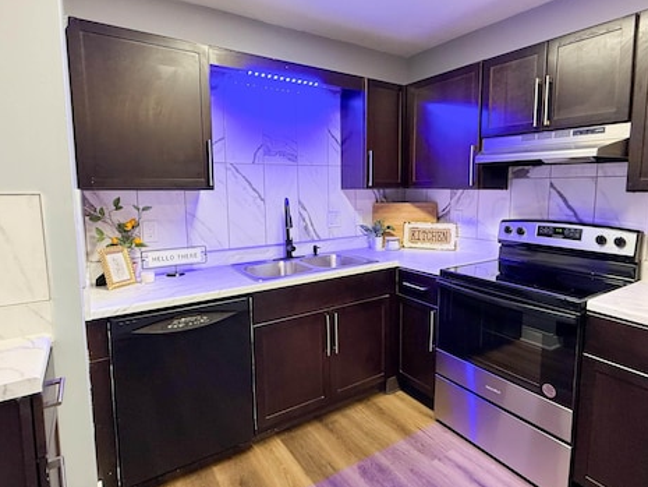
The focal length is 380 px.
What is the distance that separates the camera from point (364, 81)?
2539mm

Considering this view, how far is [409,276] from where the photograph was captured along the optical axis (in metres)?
2.35

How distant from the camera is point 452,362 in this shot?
2.09 m

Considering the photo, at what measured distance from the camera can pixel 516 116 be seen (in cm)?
199

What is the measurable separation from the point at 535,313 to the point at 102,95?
2.17 m

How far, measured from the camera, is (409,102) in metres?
2.70

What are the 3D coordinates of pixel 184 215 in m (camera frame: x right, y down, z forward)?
(-0.81, -0.17, 2.30)

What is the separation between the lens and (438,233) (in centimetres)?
278

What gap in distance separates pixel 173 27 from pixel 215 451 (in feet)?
7.20

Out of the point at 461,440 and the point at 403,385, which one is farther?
the point at 403,385

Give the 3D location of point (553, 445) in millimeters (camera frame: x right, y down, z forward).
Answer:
(1013, 884, 1627)

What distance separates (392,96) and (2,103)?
2179mm

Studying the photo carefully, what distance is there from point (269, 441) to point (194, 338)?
797 mm

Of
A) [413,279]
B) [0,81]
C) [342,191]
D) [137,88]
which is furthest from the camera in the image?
[342,191]

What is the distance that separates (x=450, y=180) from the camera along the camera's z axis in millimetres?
2436

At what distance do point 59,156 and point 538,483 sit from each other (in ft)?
7.67

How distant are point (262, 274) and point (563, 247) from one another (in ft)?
5.98

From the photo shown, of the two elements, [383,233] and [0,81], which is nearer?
[0,81]

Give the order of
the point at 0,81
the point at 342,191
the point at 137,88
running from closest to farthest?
1. the point at 0,81
2. the point at 137,88
3. the point at 342,191

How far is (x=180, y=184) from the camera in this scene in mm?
1977

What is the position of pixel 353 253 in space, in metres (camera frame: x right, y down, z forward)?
(0.23, 0.07, 2.79)

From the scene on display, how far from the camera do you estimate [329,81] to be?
2.41 metres

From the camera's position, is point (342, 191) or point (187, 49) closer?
point (187, 49)
